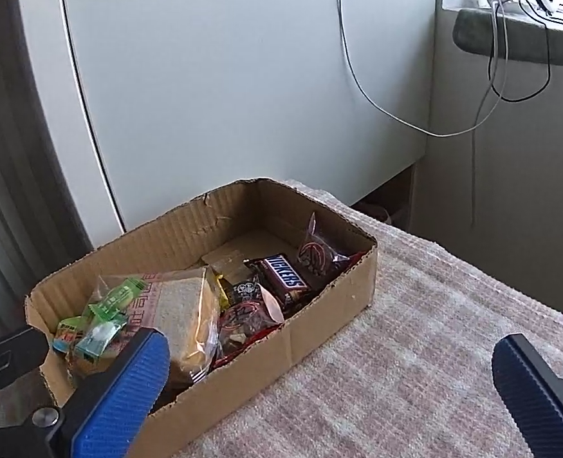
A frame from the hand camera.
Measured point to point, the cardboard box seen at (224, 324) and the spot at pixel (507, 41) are 63 cm apart.
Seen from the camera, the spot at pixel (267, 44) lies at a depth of 42 cm.
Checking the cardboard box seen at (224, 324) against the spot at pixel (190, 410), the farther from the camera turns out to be the cardboard box seen at (224, 324).
